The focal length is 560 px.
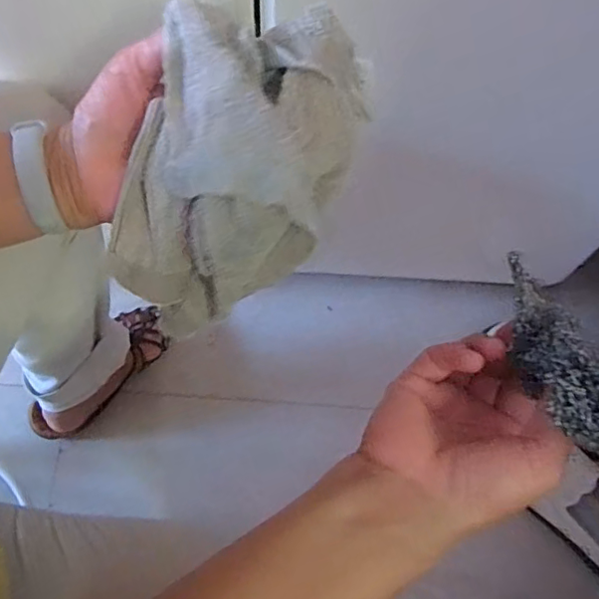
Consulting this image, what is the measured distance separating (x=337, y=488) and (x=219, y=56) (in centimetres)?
21.1

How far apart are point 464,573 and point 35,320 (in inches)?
26.18

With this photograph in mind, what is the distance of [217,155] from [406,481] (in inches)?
6.93

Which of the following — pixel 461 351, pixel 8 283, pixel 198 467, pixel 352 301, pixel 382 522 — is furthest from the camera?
pixel 352 301

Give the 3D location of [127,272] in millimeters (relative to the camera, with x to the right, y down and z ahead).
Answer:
(-99, -15, 316)

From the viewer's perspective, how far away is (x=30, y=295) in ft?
1.641

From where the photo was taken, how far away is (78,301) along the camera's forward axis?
0.556 metres

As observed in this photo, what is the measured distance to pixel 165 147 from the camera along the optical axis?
0.287 meters

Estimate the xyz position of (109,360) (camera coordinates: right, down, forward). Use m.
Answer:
(-0.232, 0.075, 0.668)

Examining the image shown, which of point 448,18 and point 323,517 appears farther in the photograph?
point 448,18

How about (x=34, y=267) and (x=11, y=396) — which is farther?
(x=11, y=396)

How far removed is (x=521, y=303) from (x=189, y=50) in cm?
20.6

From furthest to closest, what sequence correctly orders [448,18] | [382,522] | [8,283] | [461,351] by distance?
[448,18], [8,283], [461,351], [382,522]

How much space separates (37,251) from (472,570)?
2.319ft

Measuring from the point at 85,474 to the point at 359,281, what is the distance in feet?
1.525

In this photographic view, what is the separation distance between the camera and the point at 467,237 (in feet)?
2.331

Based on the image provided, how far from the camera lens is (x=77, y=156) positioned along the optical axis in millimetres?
314

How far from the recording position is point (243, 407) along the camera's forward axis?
767mm

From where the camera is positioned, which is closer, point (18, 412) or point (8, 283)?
point (8, 283)

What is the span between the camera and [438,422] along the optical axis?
31.3cm

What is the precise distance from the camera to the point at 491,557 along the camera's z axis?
807 mm

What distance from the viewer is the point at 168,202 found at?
29.0 centimetres

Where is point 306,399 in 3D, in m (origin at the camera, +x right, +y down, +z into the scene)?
(0.008, 0.136, 0.758)
